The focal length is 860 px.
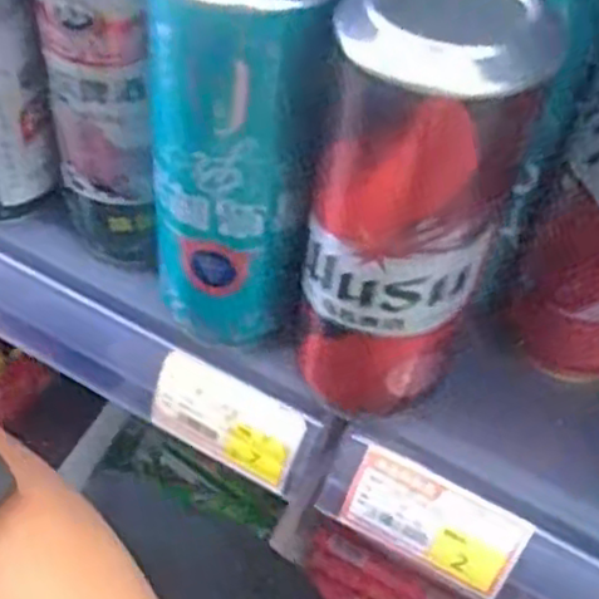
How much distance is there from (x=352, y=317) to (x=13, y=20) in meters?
0.183

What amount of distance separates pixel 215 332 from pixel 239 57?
12.5 centimetres

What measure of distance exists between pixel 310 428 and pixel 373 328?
0.076 meters

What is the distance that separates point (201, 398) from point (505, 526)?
141mm

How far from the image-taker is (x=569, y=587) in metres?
0.340

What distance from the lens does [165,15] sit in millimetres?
280

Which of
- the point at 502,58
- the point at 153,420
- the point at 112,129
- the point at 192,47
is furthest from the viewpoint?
the point at 153,420

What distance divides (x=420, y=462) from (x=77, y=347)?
0.175 metres

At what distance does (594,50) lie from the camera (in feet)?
1.034

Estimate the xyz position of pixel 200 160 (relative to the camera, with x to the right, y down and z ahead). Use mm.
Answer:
(-35, -46, 307)

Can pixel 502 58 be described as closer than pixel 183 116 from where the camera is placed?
Yes

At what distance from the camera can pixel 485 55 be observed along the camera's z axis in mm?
244

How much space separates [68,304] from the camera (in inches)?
16.15

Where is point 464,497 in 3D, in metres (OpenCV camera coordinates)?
(0.066, 0.082, 0.350)

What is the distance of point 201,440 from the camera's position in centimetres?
39.2

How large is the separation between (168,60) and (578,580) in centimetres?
24.6

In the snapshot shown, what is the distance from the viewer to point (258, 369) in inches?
15.02

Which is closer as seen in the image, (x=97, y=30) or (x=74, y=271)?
(x=97, y=30)

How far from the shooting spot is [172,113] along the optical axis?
30.1 cm

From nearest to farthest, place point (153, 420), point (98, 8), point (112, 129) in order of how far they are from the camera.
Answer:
point (98, 8), point (112, 129), point (153, 420)

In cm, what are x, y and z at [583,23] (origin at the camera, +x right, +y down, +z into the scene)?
(9.0, -8.6, 31.0)

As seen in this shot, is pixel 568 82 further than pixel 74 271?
No

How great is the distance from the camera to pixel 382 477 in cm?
35.9
